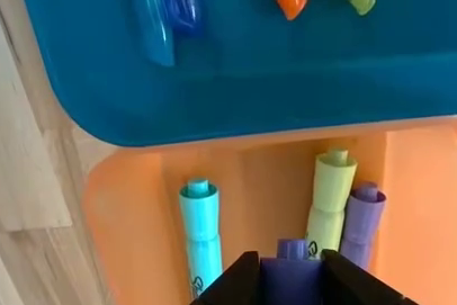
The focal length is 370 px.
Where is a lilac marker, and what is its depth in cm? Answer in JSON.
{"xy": [364, 231], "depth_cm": 17.6}
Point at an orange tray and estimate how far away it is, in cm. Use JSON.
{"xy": [420, 203], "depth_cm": 19.1}
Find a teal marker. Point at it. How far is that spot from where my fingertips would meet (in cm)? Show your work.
Where the fingertips would meet: pixel (294, 263), depth ≈ 10.9 cm
Teal marker: pixel (199, 236), depth ≈ 18.0 cm
Forward = object depth - fingertip depth = 18.0 - 10.9 = 7.1 cm
Right of the fingertips ≈ -4.0 cm
Down from the fingertips ≈ -0.1 cm
Distance = √(forward² + right² + down²) = √(7.1² + (-4.0)² + (-0.1)²) = 8.1 cm
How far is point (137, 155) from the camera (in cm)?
17.2
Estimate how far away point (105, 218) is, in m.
0.187
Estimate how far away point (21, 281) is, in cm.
20.2
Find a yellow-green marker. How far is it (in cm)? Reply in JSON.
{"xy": [330, 208], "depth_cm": 17.2}
